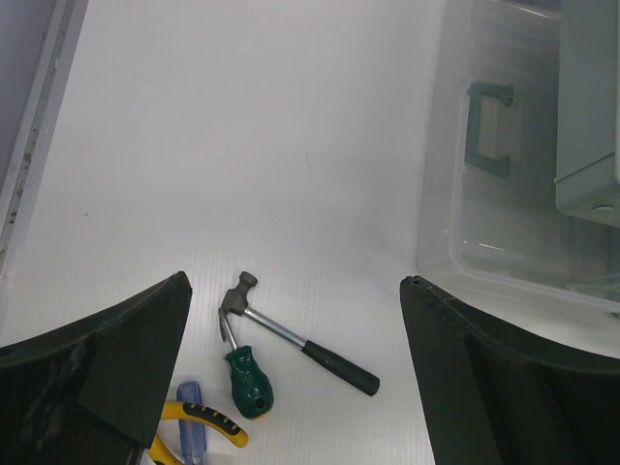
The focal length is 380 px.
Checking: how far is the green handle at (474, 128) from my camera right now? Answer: I'd say 450 mm.
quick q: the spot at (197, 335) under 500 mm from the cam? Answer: Yes.
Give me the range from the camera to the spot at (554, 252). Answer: 427 mm or so.
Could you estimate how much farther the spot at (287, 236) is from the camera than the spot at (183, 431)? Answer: 69 mm, approximately.
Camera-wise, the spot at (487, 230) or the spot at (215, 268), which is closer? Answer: The nearer one is the spot at (215, 268).
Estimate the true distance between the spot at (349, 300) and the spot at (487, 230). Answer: Best guess: 179 mm.
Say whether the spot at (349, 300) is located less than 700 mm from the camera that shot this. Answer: Yes.
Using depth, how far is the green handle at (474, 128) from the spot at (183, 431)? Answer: Around 442 mm, point to point.
